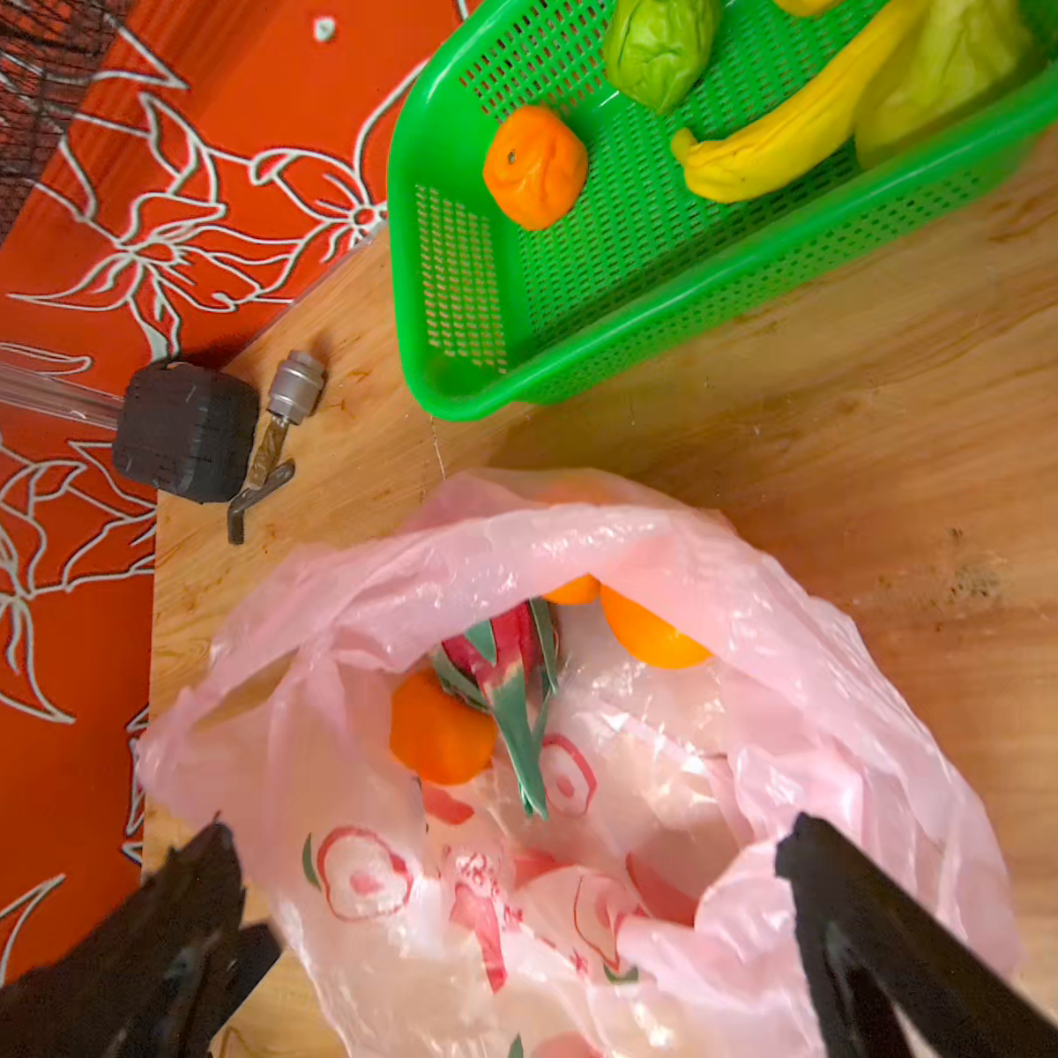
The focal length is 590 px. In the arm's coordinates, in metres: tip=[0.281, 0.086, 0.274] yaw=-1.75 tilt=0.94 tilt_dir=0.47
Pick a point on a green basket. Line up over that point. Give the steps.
Green basket: pixel (526, 314)
Spot straight below the gripper: (804, 734)
Gap right in the picture ≈ -0.185 m
Gap up in the picture ≈ 0.270 m
Picture right, in the arm's axes = (cos(yaw), sin(yaw)) = (cos(-1.75), sin(-1.75)) = (-0.178, -0.984)
Picture up, in the arm's axes = (-sin(yaw), cos(yaw)) = (0.984, -0.178)
Move = gap right × picture right + gap up × picture up = -0.185 × (-0.178, -0.984) + 0.270 × (0.984, -0.178) = (0.299, 0.134) m
Goal = tip + move = (0.281, 0.086) + (0.299, 0.134) = (0.580, 0.220) m
Distance to move = √(0.299² + 0.134²) = 0.328 m
Lined up before the move (within 0.02 m)? 0.328 ≥ 0.02, so no
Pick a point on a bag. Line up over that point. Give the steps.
Bag: pixel (485, 931)
Spot straight below the gripper: (804, 734)
Gap right in the picture ≈ -0.172 m
Gap up in the picture ≈ -0.105 m
Picture right, in the arm's axes = (cos(yaw), sin(yaw)) = (cos(-1.75), sin(-1.75)) = (-0.178, -0.984)
Picture up, in the arm's axes = (-sin(yaw), cos(yaw)) = (0.984, -0.178)
Move = gap right × picture right + gap up × picture up = -0.172 × (-0.178, -0.984) + (-0.105) × (0.984, -0.178) = (-0.073, 0.188) m
Goal = tip + move = (0.281, 0.086) + (-0.073, 0.188) = (0.208, 0.274) m
Distance to move = √((-0.073)² + 0.188²) = 0.202 m
Lined up before the move (within 0.02 m)? 0.202 ≥ 0.02, so no
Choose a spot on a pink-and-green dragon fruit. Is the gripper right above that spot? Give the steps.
Pink-and-green dragon fruit: pixel (496, 666)
Spot straight below the gripper: (804, 734)
Gap right in the picture ≈ -0.167 m
Gap up in the picture ≈ 0.024 m
Picture right, in the arm's axes = (cos(yaw), sin(yaw)) = (cos(-1.75), sin(-1.75)) = (-0.178, -0.984)
Picture up, in the arm's axes = (-sin(yaw), cos(yaw)) = (0.984, -0.178)
Move = gap right × picture right + gap up × picture up = -0.167 × (-0.178, -0.984) + 0.024 × (0.984, -0.178) = (0.053, 0.160) m
Goal = tip + move = (0.281, 0.086) + (0.053, 0.160) = (0.334, 0.246) m
Distance to move = √(0.053² + 0.160²) = 0.169 m
Lined up (within 0.02 m)? 0.169 ≥ 0.02, so no
